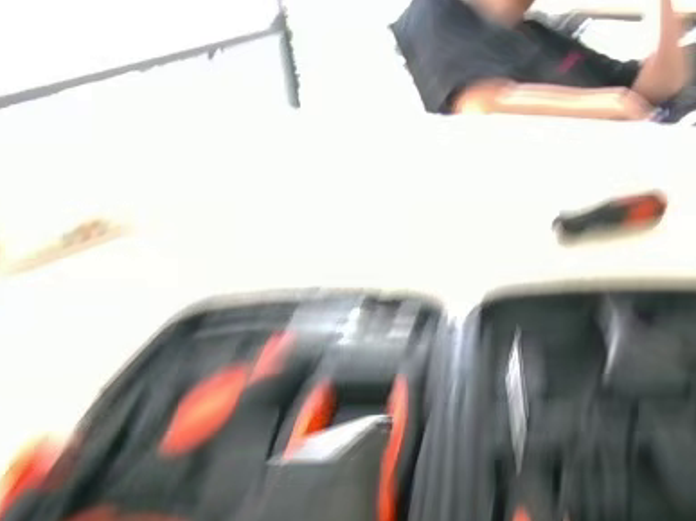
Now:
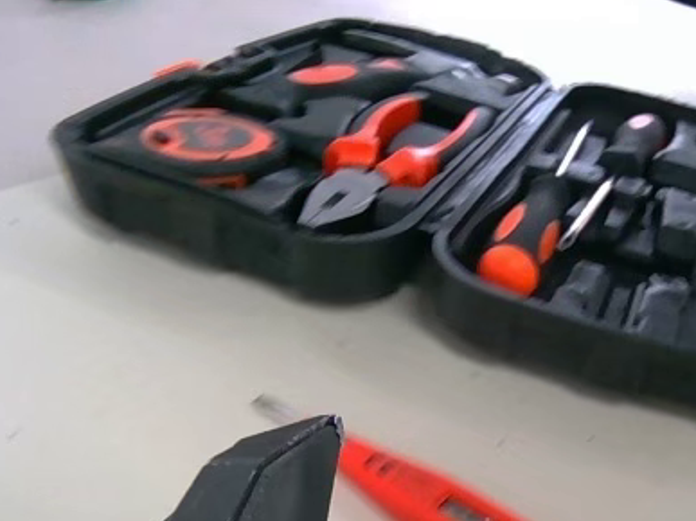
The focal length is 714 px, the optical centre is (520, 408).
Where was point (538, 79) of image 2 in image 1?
[435, 310]
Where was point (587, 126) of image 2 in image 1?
[515, 351]
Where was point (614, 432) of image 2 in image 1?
out of view
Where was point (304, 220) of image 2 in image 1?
out of view
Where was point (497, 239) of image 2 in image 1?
out of view
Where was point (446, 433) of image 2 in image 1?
out of view
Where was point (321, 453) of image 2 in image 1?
on the gripper
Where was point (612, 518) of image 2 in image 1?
out of view
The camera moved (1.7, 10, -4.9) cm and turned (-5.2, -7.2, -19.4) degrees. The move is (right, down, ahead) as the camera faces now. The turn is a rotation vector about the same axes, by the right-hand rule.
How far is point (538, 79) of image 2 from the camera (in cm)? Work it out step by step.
Match in image 1: (435, 310)
Lens distortion: small
Corrected for the turn = (435, 310) rotated by (5.2, 7.2, 19.4) degrees = (572, 237)
Disparity in y = 237 - 79 = 158 px
Pixels from centre = 237 - 408 = -171 px
Depth = (focal length × move down - pixels from centre × move ahead) / disparity = (714 × 10 - (-171) × (-4.9)) / 158 = (7140 - 837.9) / 158 = 6302.1 / 158 = 39.9 cm
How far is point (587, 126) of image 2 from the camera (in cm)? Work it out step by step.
Match in image 1: (515, 351)
Lens distortion: small
Corrected for the turn = (515, 351) rotated by (5.2, 7.2, 19.4) degrees = (635, 302)
Disparity in y = 302 - 126 = 176 px
Pixels from centre = 302 - 408 = -106 px
Depth = (focal length × move down - pixels from centre × move ahead) / disparity = (714 × 10 - (-106) × (-4.9)) / 176 = (7140 - 519.4) / 176 = 6620.6 / 176 = 37.6 cm
